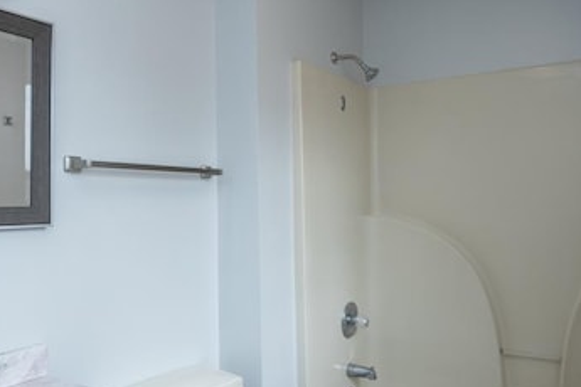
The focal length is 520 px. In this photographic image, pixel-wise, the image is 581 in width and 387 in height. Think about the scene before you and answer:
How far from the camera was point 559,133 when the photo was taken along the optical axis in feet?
8.18

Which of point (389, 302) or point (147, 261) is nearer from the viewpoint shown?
point (147, 261)

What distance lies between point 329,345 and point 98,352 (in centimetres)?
113

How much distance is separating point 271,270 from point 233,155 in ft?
1.62

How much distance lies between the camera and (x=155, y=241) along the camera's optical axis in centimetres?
189

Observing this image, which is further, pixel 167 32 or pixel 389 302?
pixel 389 302

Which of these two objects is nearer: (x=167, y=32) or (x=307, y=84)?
(x=167, y=32)

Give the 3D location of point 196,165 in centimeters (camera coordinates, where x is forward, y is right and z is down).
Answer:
(208, -38, -11)

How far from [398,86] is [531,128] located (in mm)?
712

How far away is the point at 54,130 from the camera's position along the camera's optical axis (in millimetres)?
1549

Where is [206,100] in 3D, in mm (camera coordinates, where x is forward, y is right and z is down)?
(2135, -348, -383)

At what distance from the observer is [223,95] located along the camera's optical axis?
2.16m

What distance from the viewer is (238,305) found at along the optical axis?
2112 mm

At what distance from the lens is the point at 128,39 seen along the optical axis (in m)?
1.80

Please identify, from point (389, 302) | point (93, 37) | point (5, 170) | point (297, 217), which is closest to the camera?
point (5, 170)

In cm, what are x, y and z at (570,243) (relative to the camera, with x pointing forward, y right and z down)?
(246, 128, 23)

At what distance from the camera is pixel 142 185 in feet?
6.05

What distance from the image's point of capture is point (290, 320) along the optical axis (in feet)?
7.44

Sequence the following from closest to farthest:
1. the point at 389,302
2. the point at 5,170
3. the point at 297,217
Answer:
the point at 5,170, the point at 297,217, the point at 389,302

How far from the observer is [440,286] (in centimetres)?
264

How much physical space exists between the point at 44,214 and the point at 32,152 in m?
0.18

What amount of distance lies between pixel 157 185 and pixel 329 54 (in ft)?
3.93

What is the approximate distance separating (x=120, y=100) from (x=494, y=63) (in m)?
1.86
